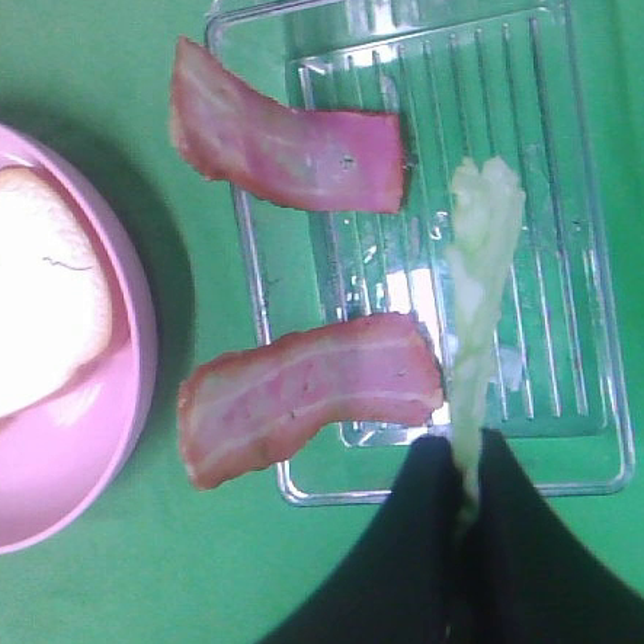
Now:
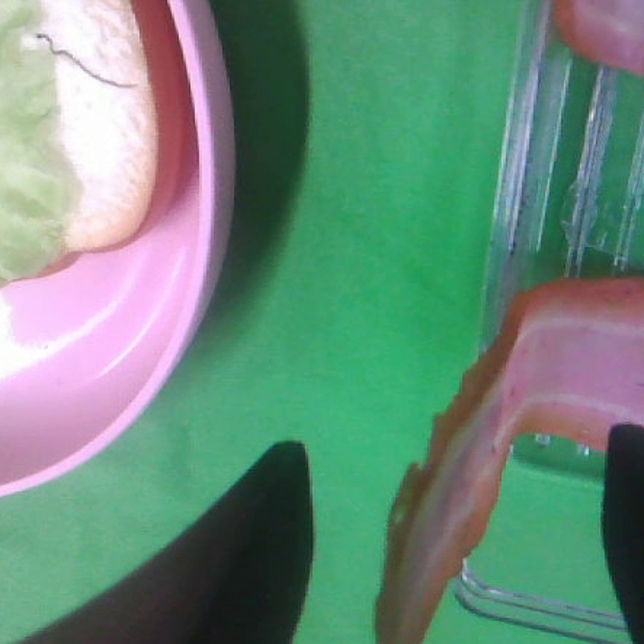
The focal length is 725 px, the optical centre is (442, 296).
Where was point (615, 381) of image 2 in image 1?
[380, 377]
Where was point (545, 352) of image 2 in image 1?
[333, 368]
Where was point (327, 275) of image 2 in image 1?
hidden
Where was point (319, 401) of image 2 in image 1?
hidden
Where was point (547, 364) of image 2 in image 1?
[337, 375]
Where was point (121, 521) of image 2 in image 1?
[135, 559]
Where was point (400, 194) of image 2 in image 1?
[247, 305]
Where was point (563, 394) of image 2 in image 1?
[354, 392]
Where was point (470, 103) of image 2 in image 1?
[270, 248]
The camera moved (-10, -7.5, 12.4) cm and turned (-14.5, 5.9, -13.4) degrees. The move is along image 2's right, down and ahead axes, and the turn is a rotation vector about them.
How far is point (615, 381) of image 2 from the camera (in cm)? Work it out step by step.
Match in image 1: (380, 377)
Lens distortion: small
Without the rotation = (380, 377) rotated by (14.5, -5.9, 13.4) degrees = (308, 168)
Shift in x = 308 − 615 = -307 px
Pixels from centre = 308 − 442 = -134 px
Depth = (focal length × move right − pixels from centre × move ahead) / shift = (725 × (-10) − (-134) × 12.4) / (-307) = (-7250 − (-1661.6)) / (-307) = -5588.4 / (-307) = 18.2 cm
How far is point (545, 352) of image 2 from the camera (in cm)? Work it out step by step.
Match in image 1: (333, 368)
Lens distortion: small
Without the rotation = (333, 368) rotated by (14.5, -5.9, 13.4) degrees = (261, 147)
Shift in x = 261 − 545 = -284 px
Pixels from centre = 261 − 442 = -181 px
Depth = (focal length × move right − pixels from centre × move ahead) / shift = (725 × (-10) − (-181) × 12.4) / (-284) = (-7250 − (-2244.4)) / (-284) = -5005.6 / (-284) = 17.6 cm
